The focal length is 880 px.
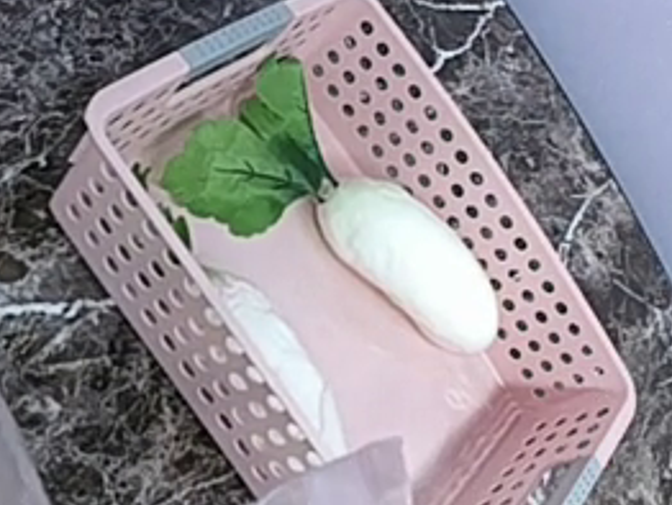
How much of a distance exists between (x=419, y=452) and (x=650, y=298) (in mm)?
309

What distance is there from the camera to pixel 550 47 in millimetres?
798

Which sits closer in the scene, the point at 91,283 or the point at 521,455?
the point at 91,283

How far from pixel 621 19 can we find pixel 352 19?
1.189ft

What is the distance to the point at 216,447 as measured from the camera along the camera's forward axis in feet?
1.374

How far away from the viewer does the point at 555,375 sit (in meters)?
0.521

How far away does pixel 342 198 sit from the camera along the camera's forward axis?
0.475m

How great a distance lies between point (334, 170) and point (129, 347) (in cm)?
17.9

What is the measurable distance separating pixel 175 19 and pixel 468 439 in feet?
0.989

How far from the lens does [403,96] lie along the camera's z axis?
497 mm

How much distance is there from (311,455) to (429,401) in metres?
0.158

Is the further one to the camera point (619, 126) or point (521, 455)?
point (619, 126)

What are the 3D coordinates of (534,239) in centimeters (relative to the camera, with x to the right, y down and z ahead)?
(11.2, -0.7, 48.8)

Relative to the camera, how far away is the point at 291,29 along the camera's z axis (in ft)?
1.506

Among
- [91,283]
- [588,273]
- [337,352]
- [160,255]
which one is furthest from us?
[588,273]

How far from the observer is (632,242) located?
0.714m

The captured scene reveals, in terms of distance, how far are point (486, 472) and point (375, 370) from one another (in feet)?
0.284

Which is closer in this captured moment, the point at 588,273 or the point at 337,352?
the point at 337,352

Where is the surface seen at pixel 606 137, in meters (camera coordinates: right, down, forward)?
(0.255, -0.106, 0.796)

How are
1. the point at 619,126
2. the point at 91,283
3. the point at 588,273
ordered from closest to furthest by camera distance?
the point at 91,283, the point at 588,273, the point at 619,126

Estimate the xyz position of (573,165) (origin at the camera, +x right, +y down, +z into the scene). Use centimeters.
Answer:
(19.3, -6.9, 69.7)

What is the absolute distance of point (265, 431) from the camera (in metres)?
0.377

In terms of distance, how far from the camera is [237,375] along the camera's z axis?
0.368 metres
